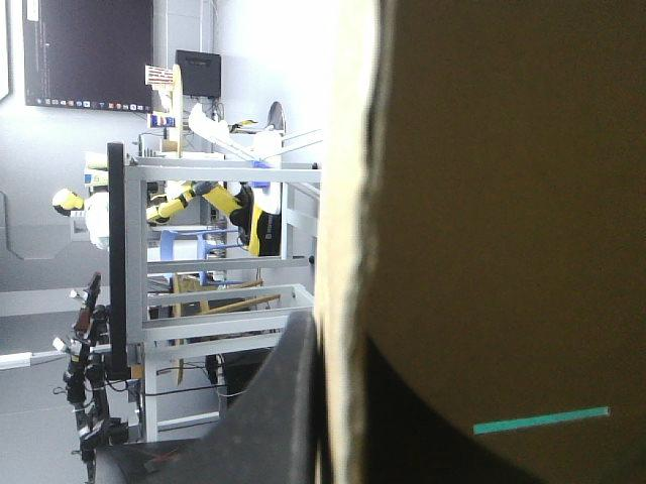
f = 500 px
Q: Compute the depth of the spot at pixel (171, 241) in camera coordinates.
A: about 385 centimeters
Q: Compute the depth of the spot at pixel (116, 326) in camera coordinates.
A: about 159 centimeters
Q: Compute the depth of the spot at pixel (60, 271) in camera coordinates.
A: about 398 centimeters
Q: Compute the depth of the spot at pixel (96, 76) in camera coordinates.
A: about 389 centimeters
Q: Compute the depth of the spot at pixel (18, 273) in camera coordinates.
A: about 390 centimeters
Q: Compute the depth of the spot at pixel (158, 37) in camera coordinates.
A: about 421 centimeters
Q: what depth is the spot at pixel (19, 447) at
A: about 297 centimeters
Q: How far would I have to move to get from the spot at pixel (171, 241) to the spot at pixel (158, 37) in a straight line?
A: about 174 centimeters
